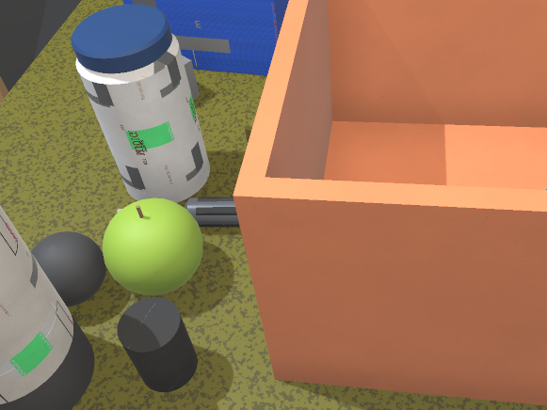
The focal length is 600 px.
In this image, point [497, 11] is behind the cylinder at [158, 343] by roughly 3.4in.
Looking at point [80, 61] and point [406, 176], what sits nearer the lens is point [80, 61].
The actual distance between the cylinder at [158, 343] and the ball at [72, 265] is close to 3.7in.
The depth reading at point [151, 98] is 16.1in.
